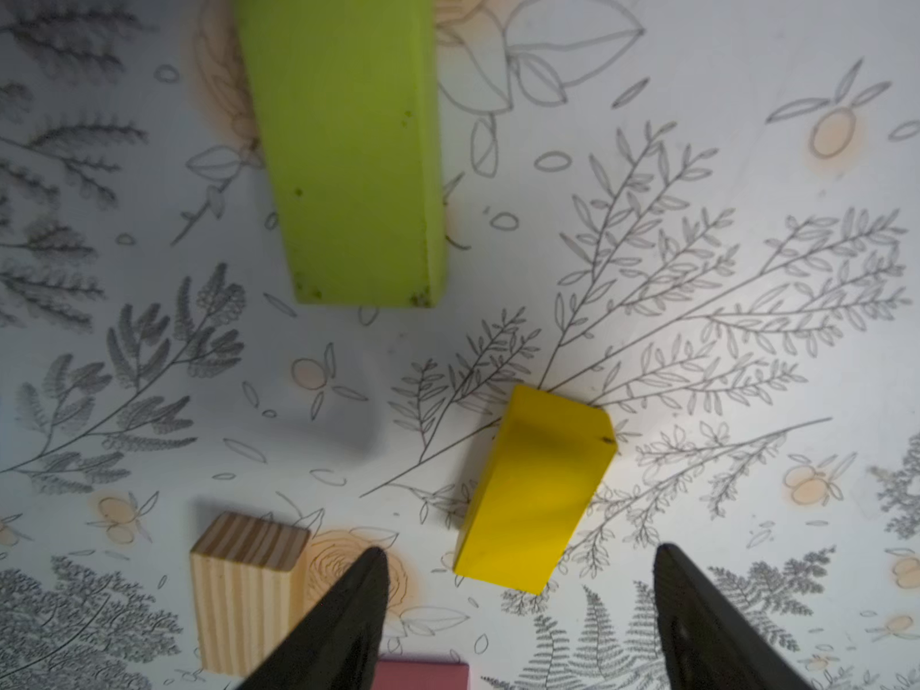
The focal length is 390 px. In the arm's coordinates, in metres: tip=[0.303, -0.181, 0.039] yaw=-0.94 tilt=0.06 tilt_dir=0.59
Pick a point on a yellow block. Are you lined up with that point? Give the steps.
Yellow block: pixel (554, 449)
Where the gripper would land: (515, 523)
Gap right in the picture: about 0.009 m
Gap up in the picture: about 0.024 m
Picture right, in the arm's axes = (cos(yaw), sin(yaw)) = (cos(-0.94), sin(-0.94)) = (0.590, -0.808)
Picture up, in the arm's axes = (-sin(yaw), cos(yaw)) = (0.808, 0.590)
Move = gap right * picture right + gap up * picture up = 0.009 * (0.590, -0.808) + 0.024 * (0.808, 0.590) = (0.025, 0.007) m
Target = tip + move = (0.303, -0.181) + (0.025, 0.007) = (0.328, -0.174) m
Length of the move = sqrt(0.025^2 + 0.007^2) = 0.026 m
Lined up (within 0.02 m)? 0.026 >= 0.02, so no
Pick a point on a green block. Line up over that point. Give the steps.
Green block: pixel (339, 58)
Where the gripper would land: (515, 523)
Gap right in the picture: about -0.029 m
Gap up in the picture: about 0.099 m
Picture right, in the arm's axes = (cos(yaw), sin(yaw)) = (cos(-0.94), sin(-0.94)) = (0.590, -0.808)
Picture up, in the arm's axes = (-sin(yaw), cos(yaw)) = (0.808, 0.590)
Move = gap right * picture right + gap up * picture up = -0.029 * (0.590, -0.808) + 0.099 * (0.808, 0.590) = (0.063, 0.082) m
Target = tip + move = (0.303, -0.181) + (0.063, 0.082) = (0.366, -0.099) m
Length of the move = sqrt(0.063^2 + 0.082^2) = 0.103 m
Already lined up (within 0.02 m)? 0.103 >= 0.02, so no
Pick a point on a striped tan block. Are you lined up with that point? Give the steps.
Striped tan block: pixel (247, 556)
Where the gripper would land: (515, 523)
Gap right in the picture: about -0.080 m
Gap up in the picture: about -0.017 m
Picture right, in the arm's axes = (cos(yaw), sin(yaw)) = (cos(-0.94), sin(-0.94)) = (0.590, -0.808)
Picture up, in the arm's axes = (-sin(yaw), cos(yaw)) = (0.808, 0.590)
Move = gap right * picture right + gap up * picture up = -0.080 * (0.590, -0.808) + (-0.017) * (0.808, 0.590) = (-0.061, 0.055) m
Target = tip + move = (0.303, -0.181) + (-0.061, 0.055) = (0.242, -0.126) m
Length of the move = sqrt((-0.061)^2 + 0.055^2) = 0.082 m
Lined up (within 0.02 m)? 0.082 >= 0.02, so no
